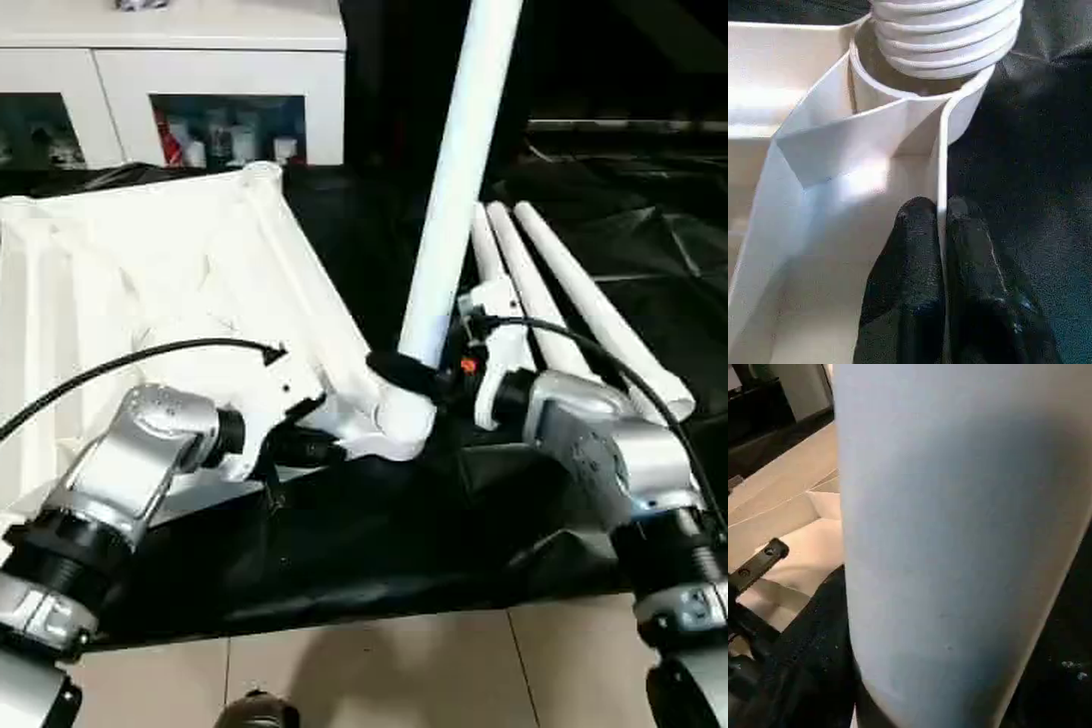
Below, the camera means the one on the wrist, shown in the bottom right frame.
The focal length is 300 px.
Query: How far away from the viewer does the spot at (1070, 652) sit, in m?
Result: 0.066 meters
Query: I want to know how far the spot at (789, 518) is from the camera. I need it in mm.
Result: 378 millimeters
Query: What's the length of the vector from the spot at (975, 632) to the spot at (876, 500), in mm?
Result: 31 millimeters
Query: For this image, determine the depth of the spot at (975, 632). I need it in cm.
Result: 5.7 centimeters
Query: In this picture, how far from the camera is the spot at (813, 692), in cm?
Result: 6.2 centimeters
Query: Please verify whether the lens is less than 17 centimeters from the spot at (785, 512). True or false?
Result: False
